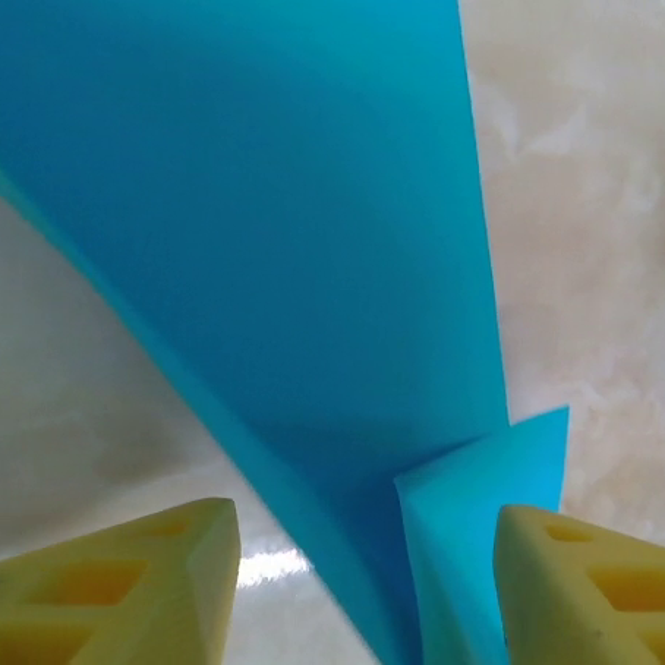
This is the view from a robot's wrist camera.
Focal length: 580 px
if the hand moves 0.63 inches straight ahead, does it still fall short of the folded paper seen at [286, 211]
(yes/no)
yes
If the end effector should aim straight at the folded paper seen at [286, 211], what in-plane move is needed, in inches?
About 0.6 inches to the left and 1.7 inches up.
